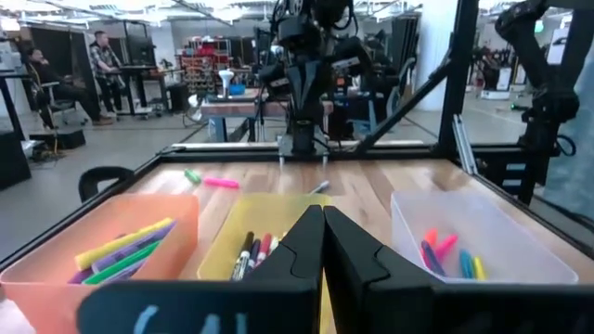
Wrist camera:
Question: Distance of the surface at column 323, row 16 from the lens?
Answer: Approximately 49.5 cm

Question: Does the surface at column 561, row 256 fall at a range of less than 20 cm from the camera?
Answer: No

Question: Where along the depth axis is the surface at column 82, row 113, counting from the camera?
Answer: Approximately 421.1 cm

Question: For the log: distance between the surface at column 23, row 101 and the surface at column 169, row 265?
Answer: Approximately 452.2 cm

